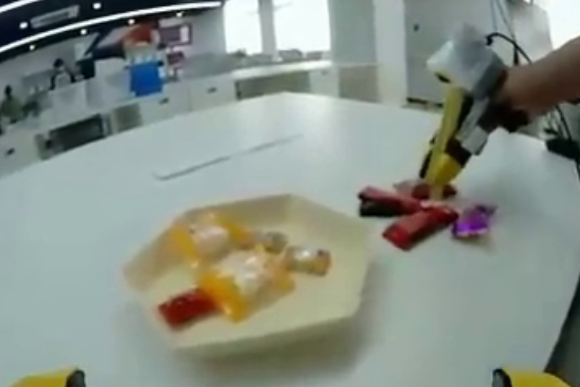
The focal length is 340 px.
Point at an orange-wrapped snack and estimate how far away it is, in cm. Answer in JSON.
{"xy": [248, 280], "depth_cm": 26.6}
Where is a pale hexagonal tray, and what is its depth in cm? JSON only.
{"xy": [319, 305], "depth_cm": 26.2}
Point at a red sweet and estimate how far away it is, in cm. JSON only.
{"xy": [407, 232], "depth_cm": 32.9}
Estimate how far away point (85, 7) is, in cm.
445.4
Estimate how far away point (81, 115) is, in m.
1.995
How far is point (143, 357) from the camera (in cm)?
22.9
